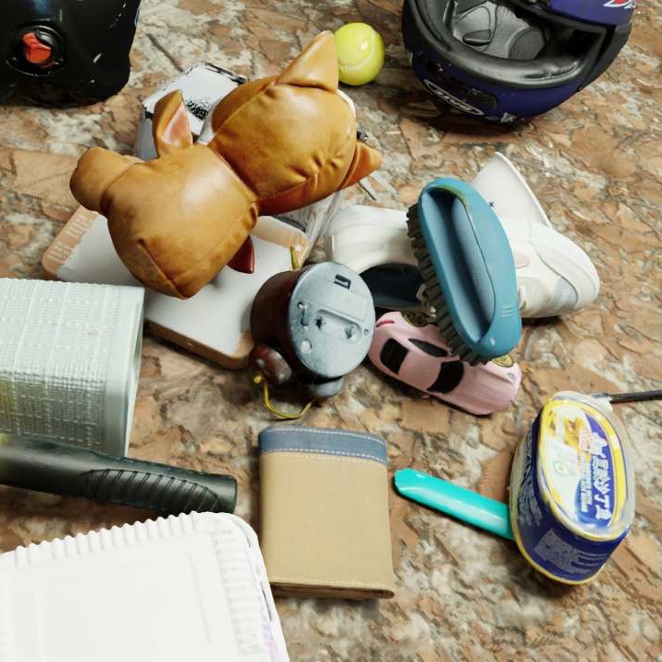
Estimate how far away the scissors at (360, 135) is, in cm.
71.2
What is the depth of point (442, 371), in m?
0.630
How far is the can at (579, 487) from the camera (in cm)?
59.3
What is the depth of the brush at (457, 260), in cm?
61.2
